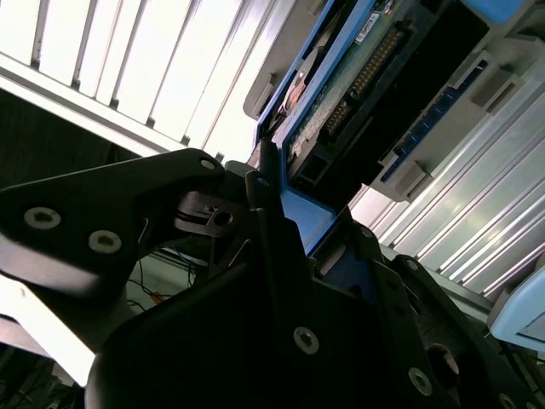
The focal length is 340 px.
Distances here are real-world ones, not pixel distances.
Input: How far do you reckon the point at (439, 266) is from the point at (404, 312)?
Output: Close to 39.7 cm.
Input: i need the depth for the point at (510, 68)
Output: 29.9 cm.
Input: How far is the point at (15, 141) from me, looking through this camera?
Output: Close to 124.9 cm.
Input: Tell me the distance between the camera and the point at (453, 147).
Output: Estimated at 34.3 cm.
